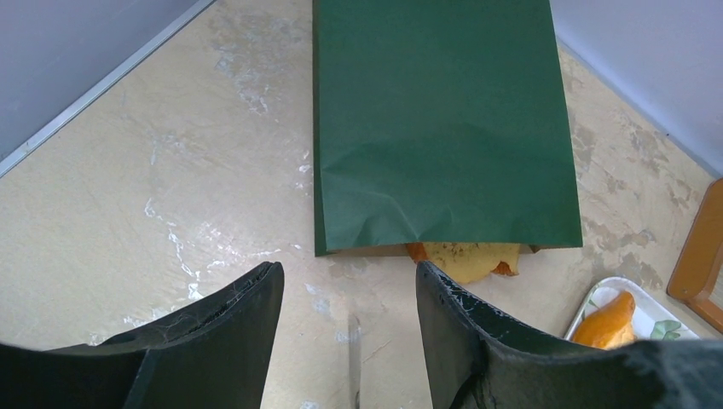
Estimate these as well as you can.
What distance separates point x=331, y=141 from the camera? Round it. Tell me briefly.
Estimated at 12 inches.
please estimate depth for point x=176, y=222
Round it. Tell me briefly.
13 inches, roughly.
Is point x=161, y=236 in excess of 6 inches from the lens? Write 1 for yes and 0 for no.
1
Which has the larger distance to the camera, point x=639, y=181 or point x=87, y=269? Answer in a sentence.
My answer is point x=639, y=181.
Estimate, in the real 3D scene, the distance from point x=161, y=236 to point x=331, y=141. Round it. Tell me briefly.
roughly 7 inches
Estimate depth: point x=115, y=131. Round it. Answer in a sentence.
That's 13 inches.
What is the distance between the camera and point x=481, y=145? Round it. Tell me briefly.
Roughly 13 inches from the viewpoint.
